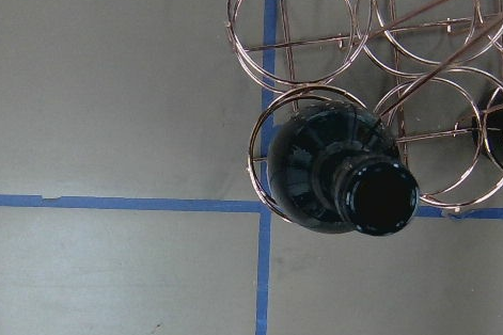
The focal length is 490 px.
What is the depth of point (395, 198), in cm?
17.4
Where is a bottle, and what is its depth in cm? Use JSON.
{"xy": [339, 178], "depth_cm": 18.8}
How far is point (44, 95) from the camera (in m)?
0.404
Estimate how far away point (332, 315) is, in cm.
44.4
